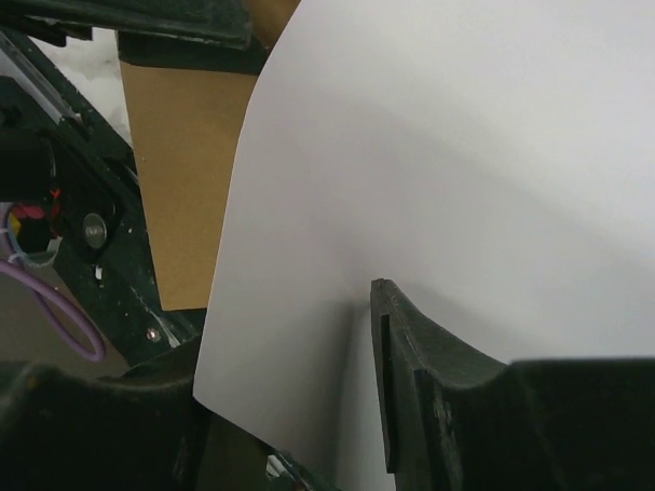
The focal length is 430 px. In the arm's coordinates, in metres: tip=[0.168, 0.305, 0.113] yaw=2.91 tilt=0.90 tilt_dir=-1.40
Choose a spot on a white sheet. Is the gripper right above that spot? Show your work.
White sheet: pixel (454, 135)
Where the gripper would land: (412, 259)
Offset right in the picture ~ 0.033 m
Offset up in the picture ~ 0.058 m
Picture right, in the arm's axes = (cos(yaw), sin(yaw)) = (cos(2.91), sin(2.91)) = (-0.973, 0.230)
Picture up, in the arm's axes = (-sin(yaw), cos(yaw)) = (-0.230, -0.973)
Move = offset right * picture right + offset up * picture up = 0.033 * (-0.973, 0.230) + 0.058 * (-0.230, -0.973) = (-0.045, -0.049) m
New position = tip + move = (0.168, 0.305) + (-0.045, -0.049) = (0.123, 0.256) m
Length of the move = sqrt((-0.045)**2 + (-0.049)**2) = 0.067 m
Lined up (within 0.02 m)? 0.067 >= 0.02, so no
